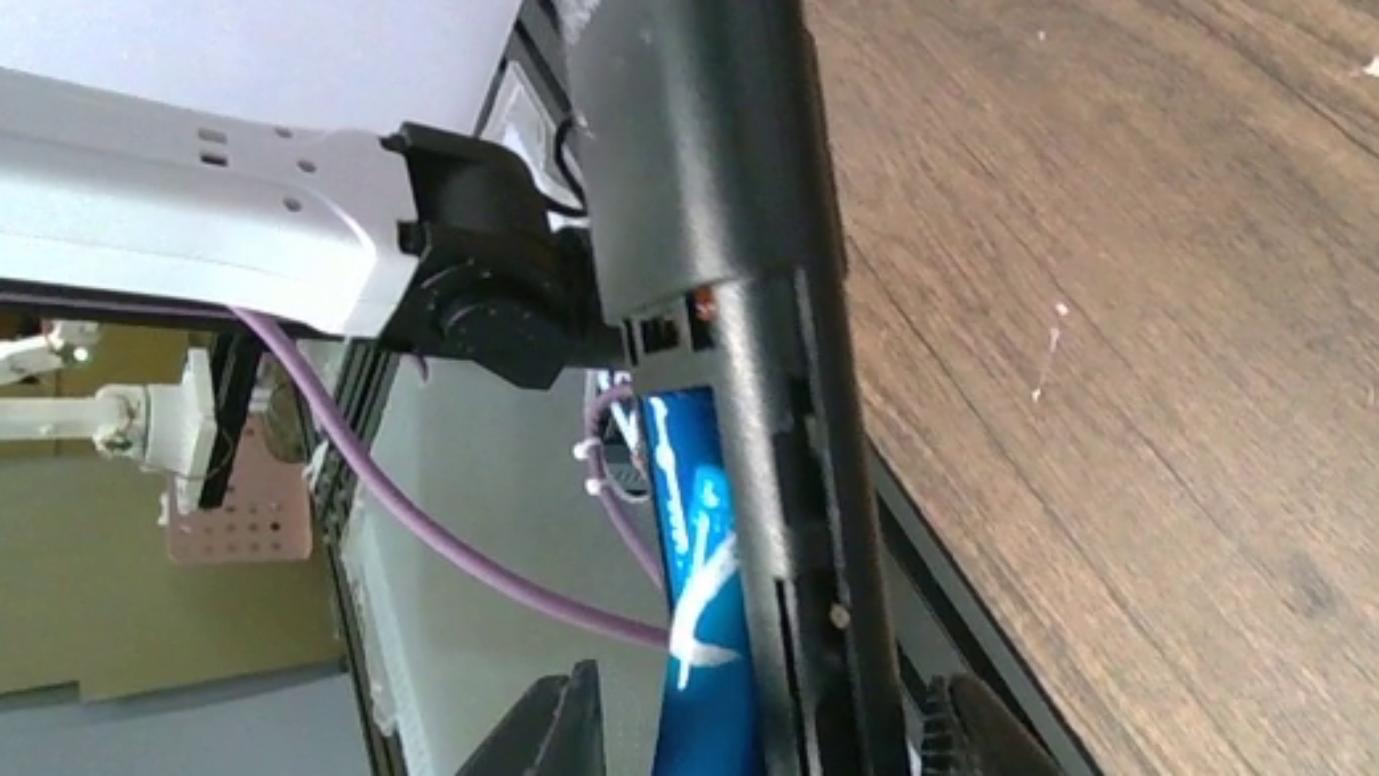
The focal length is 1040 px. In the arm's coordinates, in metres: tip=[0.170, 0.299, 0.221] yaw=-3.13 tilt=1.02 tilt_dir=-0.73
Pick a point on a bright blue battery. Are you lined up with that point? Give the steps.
Bright blue battery: pixel (708, 772)
Going straight down, the gripper lands at: (806, 735)
Error right in the picture ≈ 0.003 m
Error up in the picture ≈ -0.001 m
Picture right, in the arm's axes = (cos(yaw), sin(yaw)) = (cos(-3.13), sin(-3.13)) = (-1.000, -0.012)
Picture up, in the arm's axes = (-sin(yaw), cos(yaw)) = (0.012, -1.000)
Move = error right × picture right + error up × picture up = 0.003 × (-1.000, -0.012) + (-0.001) × (0.012, -1.000) = (-0.003, 0.001) m
New position = tip + move = (0.170, 0.299) + (-0.003, 0.001) = (0.167, 0.300) m
Distance to move = √((-0.003)² + 0.001²) = 0.003 m
Lined up (within 0.02 m)? 0.003 < 0.02, so yes
